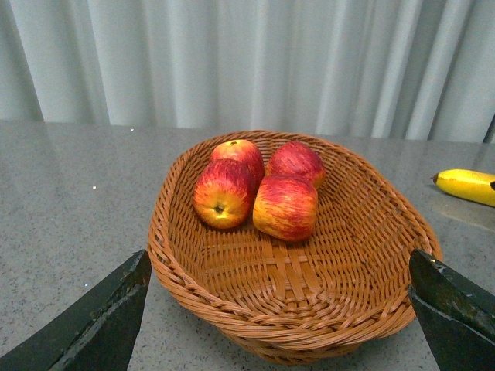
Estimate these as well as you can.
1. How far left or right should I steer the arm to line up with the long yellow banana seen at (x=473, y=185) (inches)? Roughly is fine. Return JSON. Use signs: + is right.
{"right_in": 12}
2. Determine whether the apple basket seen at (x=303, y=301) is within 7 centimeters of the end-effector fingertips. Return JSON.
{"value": false}
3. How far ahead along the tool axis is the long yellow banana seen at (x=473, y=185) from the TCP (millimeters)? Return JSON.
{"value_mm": 291}
